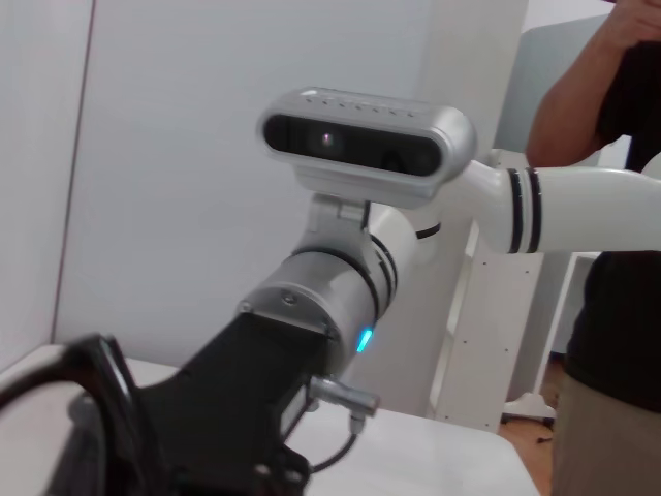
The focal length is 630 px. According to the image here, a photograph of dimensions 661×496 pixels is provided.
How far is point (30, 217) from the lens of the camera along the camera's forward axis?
67.3cm

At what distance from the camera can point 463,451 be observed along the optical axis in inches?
28.35

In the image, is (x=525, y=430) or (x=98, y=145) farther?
(x=525, y=430)

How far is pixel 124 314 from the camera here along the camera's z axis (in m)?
0.789

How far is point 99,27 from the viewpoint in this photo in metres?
0.725

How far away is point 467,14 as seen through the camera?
155.8cm

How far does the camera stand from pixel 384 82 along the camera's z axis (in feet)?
2.445

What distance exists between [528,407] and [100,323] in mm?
2326

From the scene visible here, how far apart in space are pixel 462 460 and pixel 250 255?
1.116 ft

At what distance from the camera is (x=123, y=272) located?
778 mm

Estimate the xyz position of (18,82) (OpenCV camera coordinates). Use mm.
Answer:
(-285, -158, 592)

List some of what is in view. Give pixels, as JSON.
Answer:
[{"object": "person", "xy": [620, 258]}]

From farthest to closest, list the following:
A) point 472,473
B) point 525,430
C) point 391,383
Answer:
point 525,430, point 391,383, point 472,473

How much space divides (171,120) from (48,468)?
0.400m

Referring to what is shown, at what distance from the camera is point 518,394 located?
2.723m

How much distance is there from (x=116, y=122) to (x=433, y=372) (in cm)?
128.2

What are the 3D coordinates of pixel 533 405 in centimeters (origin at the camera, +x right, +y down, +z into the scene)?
(90.3, 66.5, 272.8)

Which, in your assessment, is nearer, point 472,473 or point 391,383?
point 472,473
